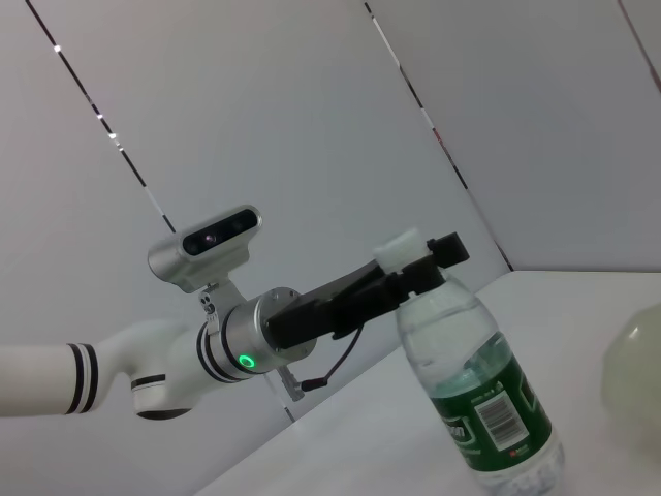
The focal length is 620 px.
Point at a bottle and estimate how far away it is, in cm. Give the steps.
Pixel: (462, 361)
Edges: (440, 415), (520, 369)
Apparent span = √((520 - 440)² + (415 - 369)²) = 92 px
True span ≈ 6.2 cm
Depth = focal length · true span / apparent span = 620 · 6.2 / 92 = 41.8 cm
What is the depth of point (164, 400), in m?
0.513
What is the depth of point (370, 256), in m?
0.923
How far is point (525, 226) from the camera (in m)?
0.874
